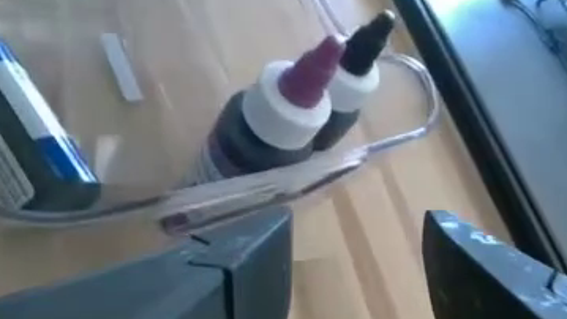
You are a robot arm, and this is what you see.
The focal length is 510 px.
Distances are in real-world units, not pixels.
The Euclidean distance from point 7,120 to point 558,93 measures 280.2 centimeters.
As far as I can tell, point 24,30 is 25.4 centimeters from the camera.
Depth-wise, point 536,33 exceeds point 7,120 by 263.8 centimeters.
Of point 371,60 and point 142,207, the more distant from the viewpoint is point 142,207.
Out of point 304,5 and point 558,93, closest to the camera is point 304,5.
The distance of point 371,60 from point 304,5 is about 20.8 centimeters.
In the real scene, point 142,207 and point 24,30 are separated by 10.8 centimeters, point to point.
